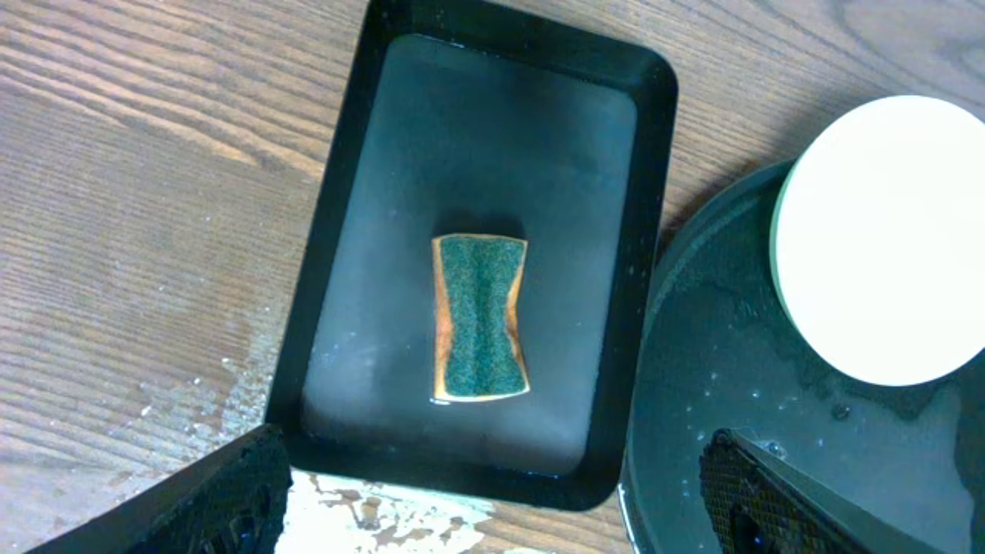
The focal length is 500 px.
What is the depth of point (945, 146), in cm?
33.8
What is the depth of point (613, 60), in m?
0.319
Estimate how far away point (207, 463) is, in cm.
7.5
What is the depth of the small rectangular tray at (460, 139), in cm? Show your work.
Actual span ~ 19.3 cm
Opposite edges: (313, 222), (649, 276)
Apparent span = sqrt((649 - 313)**2 + (276 - 222)**2) = 340 px
Distance = focal length * actual span / apparent span = 500 * 19.3 / 340 = 28.4 cm
